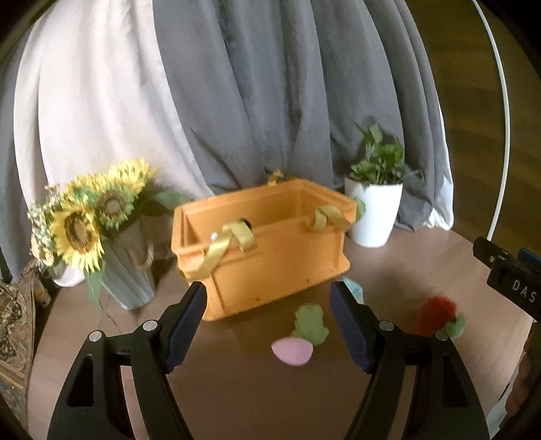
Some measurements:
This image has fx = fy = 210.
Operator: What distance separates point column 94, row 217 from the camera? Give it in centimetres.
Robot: 18.9
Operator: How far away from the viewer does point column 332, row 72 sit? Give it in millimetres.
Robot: 395
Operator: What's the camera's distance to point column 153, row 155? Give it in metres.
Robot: 0.360
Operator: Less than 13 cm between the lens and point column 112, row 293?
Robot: no
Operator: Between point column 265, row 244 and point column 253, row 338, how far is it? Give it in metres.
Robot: 0.141
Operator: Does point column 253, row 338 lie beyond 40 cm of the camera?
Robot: no
